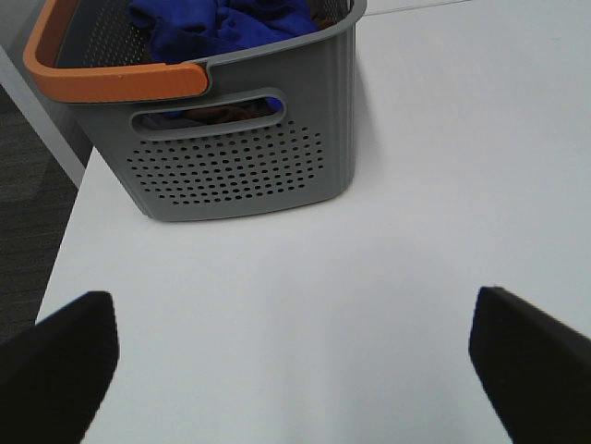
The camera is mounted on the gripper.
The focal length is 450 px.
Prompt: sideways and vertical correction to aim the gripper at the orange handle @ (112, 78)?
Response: 122 mm left / 40 mm up

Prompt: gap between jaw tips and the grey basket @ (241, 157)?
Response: 285 mm

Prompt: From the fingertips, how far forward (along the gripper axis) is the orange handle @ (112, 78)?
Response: 226 mm

